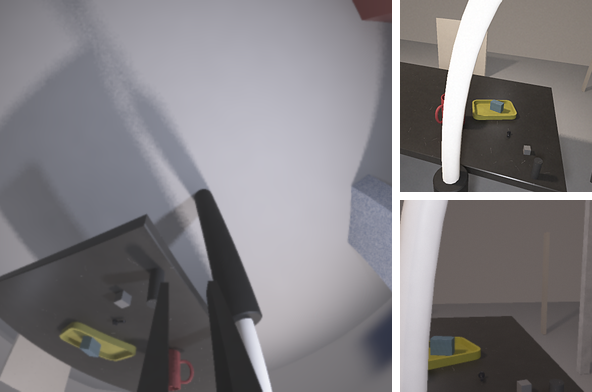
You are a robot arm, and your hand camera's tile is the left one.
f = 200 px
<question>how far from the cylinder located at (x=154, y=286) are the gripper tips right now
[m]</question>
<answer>about 0.15 meters</answer>
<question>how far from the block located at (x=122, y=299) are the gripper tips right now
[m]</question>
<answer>about 0.23 meters</answer>
